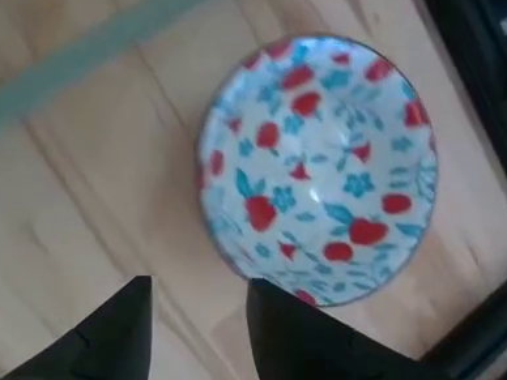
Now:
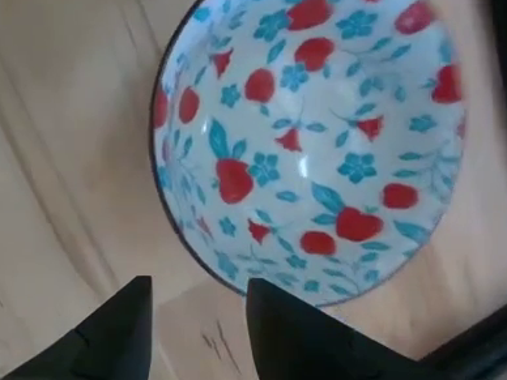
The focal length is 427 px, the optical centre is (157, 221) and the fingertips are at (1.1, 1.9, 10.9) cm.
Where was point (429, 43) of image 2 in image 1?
[394, 86]
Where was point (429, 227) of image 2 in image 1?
[424, 225]
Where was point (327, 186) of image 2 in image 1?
[336, 203]
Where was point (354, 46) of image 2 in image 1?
[337, 94]
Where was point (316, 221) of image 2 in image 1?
[333, 233]
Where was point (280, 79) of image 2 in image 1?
[282, 127]
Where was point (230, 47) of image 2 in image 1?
[240, 113]
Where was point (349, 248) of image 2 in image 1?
[364, 251]
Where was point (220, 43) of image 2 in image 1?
[232, 112]
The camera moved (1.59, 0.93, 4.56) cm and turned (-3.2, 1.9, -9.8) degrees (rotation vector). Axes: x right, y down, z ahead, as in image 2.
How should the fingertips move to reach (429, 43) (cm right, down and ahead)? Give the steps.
Same point in image 1: (394, 86)
Lens distortion: small
Corrected for the turn = (394, 86) rotated by (3.2, -1.9, 9.8) degrees = (401, 104)
Parallax in y = 104 - 43 = 61 px
Pixels from centre = 104 - 221 = -117 px
Depth = (focal length × move down - pixels from centre × move ahead) / parallax = (427 × 0.93 - (-117) × 4.56) / 61 = (397.11 - (-533.52)) / 61 = 930.63 / 61 = 15.3 cm
Right of the camera ≈ 9.9 cm
Down from the camera ≈ -6.5 cm
From the fingertips = (right, down, depth) - fingertips = (9.9, -6.5, 15.3) - (1.1, 1.9, 10.9) = (8.8, -8.4, 4.4) cm
Is that point where the fingertips would close? no
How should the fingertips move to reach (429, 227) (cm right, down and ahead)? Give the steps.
Same point in image 1: (424, 225)
Lens distortion: small
Corrected for the turn = (424, 225) rotated by (3.2, -1.9, 9.8) degrees = (402, 245)
Parallax in x = 402 - 429 = -27 px
Pixels from centre = 402 - 157 = 245 px
Depth = (focal length × move right - pixels from centre × move ahead) / parallax = (427 × 1.59 - 245 × 4.56) / (-27) = (678.93 - 1117.2) / (-27) = -438.27 / (-27) = 16.2 cm
Right of the camera = (x - centre x) × depth / focal length = (429 - 157) × 16.2 / 427 = 10.3 cm
Down from the camera = (y - centre y) × depth / focal length = (227 - 221) × 16.2 / 427 = 0.2 cm
From the fingertips = (right, down, depth) - fingertips = (10.3, 0.2, 16.2) - (1.1, 1.9, 10.9) = (9.2, -1.7, 5.3) cm
Is that point where the fingertips would close? no
